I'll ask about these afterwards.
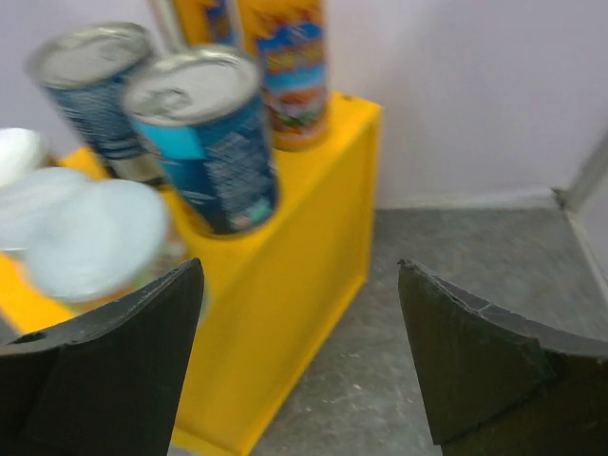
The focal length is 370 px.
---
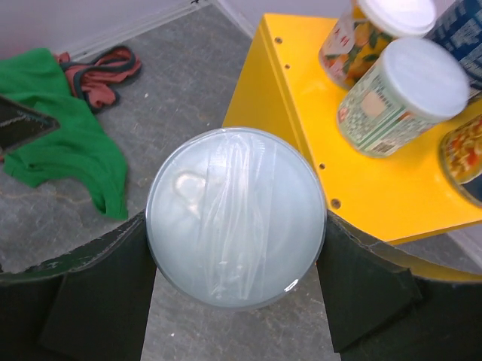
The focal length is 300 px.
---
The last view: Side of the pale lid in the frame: right.
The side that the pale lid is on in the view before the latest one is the left.
